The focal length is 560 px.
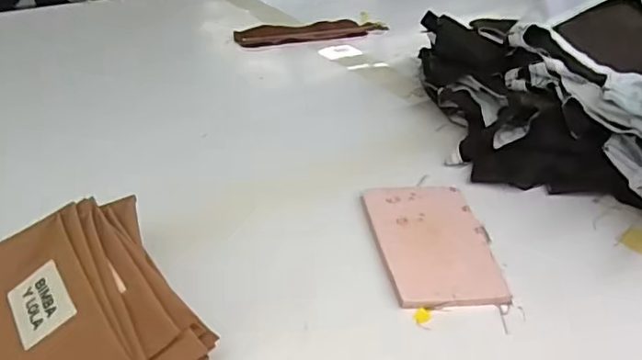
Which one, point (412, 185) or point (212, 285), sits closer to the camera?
point (212, 285)

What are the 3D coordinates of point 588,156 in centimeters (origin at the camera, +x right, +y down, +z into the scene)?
(30.4, -2.7, 64.0)

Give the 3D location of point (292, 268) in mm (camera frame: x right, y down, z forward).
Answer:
(-28, 85, 540)

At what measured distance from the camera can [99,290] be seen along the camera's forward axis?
16.07 inches

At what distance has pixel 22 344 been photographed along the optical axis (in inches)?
15.27

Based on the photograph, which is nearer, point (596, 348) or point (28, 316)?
point (28, 316)

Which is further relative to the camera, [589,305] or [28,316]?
[589,305]

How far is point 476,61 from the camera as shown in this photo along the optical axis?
824mm

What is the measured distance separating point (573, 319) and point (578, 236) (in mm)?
126

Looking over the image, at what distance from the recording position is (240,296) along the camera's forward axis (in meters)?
0.500

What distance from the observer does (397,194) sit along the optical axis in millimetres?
636

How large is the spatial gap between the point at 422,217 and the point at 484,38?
35.2cm

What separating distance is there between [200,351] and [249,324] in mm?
75

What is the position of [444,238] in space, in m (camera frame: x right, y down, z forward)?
(0.127, 0.060, 0.575)

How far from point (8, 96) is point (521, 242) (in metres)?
1.078

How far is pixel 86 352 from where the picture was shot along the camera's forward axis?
14.92 inches

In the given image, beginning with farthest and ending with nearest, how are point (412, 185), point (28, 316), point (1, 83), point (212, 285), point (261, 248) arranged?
point (1, 83), point (412, 185), point (261, 248), point (212, 285), point (28, 316)

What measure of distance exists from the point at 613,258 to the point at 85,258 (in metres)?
0.508

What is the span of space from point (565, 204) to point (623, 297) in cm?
14.4

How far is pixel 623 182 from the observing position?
62.5 centimetres

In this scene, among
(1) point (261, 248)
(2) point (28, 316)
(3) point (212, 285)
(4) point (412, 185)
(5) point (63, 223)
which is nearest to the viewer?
(2) point (28, 316)

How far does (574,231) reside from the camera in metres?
0.619

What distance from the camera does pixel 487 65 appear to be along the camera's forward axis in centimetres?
81.2
